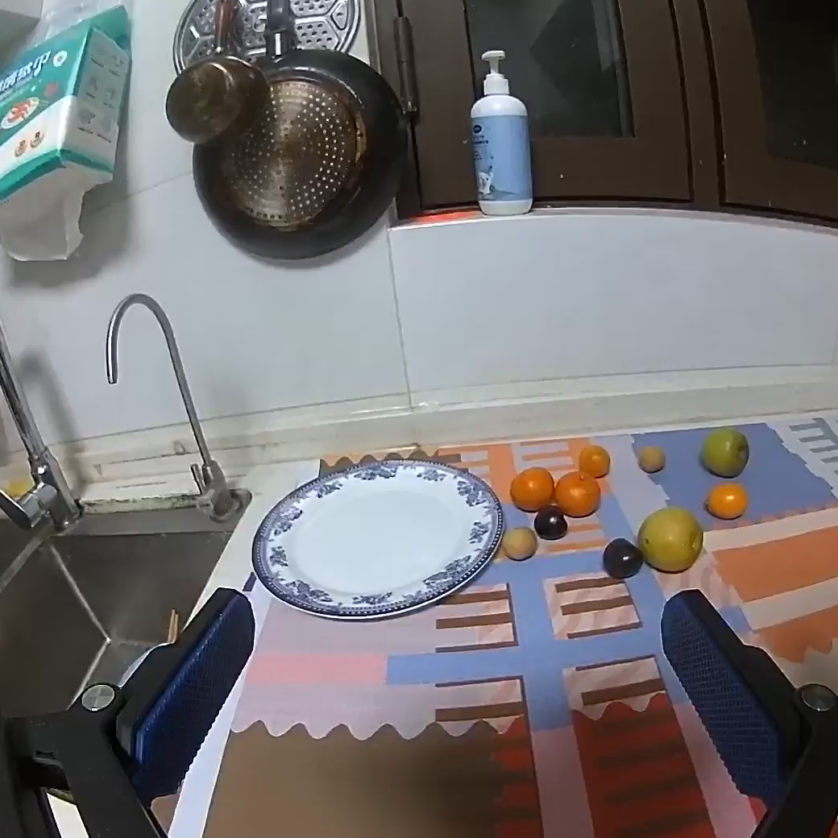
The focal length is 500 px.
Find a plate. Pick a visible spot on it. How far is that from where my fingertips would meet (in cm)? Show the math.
Where the fingertips would meet: at (456, 581), depth ≈ 13.1 cm
Plate: at (380, 539), depth ≈ 41.7 cm
Ahead = object depth - fingertip depth = 41.7 - 13.1 = 28.6 cm
Right of the fingertips ≈ -6.6 cm
Down from the fingertips ≈ 4.0 cm
Straight-line distance = √(ahead² + right² + down²) = √(28.6² + (-6.6)² + 4.0²) = 29.6 cm
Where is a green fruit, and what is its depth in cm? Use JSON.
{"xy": [671, 539], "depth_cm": 32.8}
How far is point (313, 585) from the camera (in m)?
0.363
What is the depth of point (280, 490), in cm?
51.3
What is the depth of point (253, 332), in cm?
51.0
